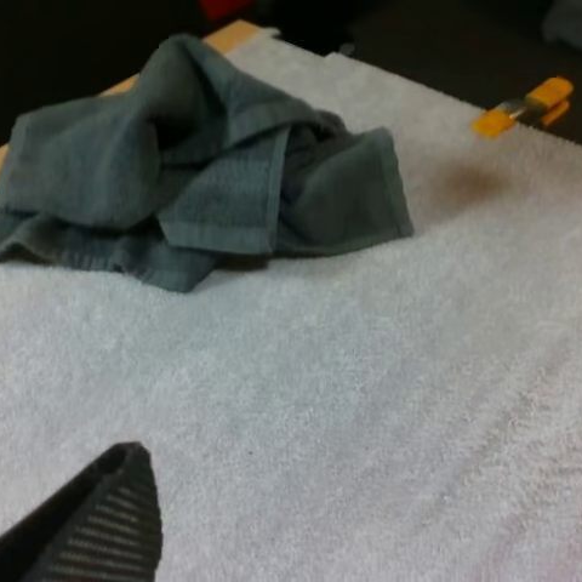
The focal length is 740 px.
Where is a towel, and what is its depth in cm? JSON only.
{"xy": [173, 175], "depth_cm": 55.4}
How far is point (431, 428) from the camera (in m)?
0.451
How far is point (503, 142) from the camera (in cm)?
65.8
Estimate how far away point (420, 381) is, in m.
0.476
